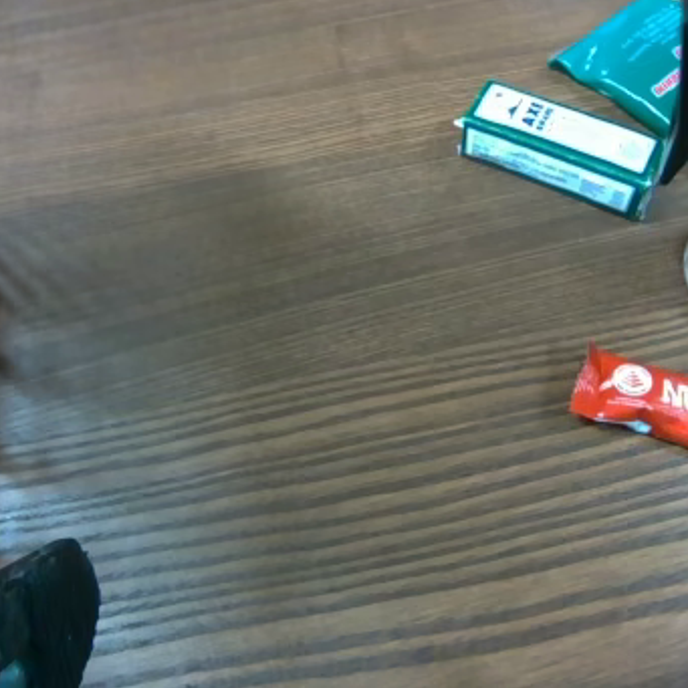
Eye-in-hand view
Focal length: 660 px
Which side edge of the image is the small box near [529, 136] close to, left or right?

Right.

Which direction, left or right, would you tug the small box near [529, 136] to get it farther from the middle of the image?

Right.

